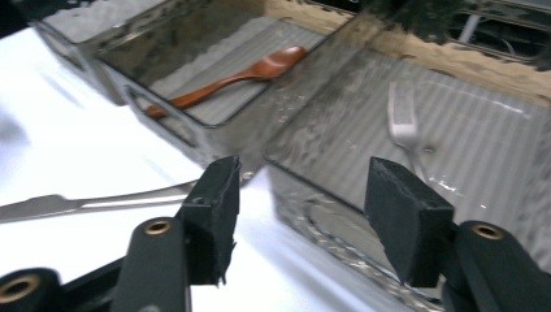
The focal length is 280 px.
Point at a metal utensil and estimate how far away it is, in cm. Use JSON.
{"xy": [402, 120], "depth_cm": 26.7}
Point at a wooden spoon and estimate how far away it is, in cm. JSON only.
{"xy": [267, 69], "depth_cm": 30.7}
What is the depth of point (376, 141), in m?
0.255
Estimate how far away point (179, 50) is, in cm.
31.8
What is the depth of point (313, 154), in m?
0.240
